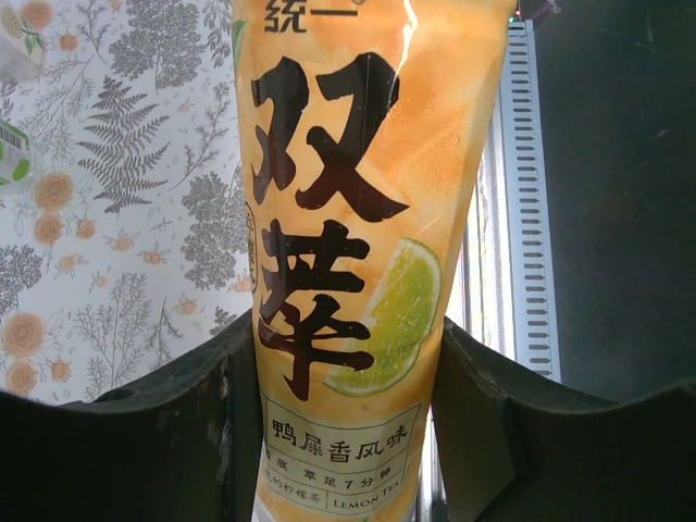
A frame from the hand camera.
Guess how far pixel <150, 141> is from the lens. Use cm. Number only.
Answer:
45
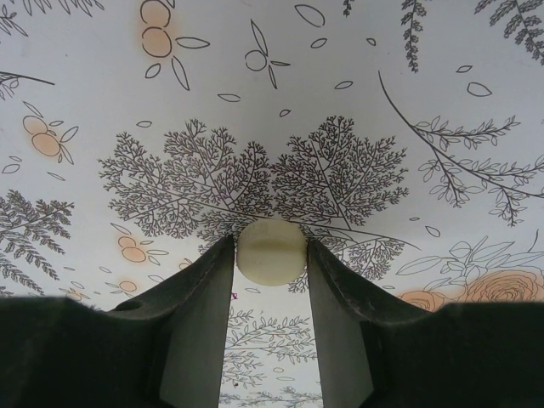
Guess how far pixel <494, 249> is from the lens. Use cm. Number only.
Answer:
15
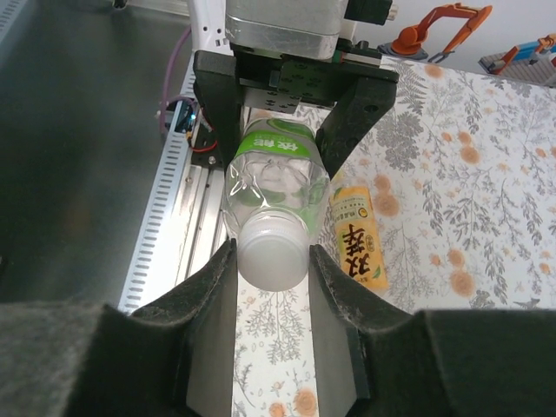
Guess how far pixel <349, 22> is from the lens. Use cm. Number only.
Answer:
15
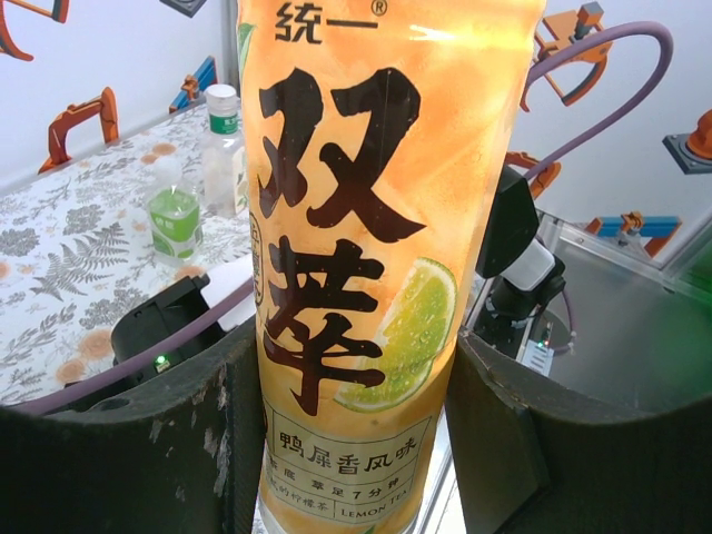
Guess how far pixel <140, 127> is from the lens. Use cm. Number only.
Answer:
89
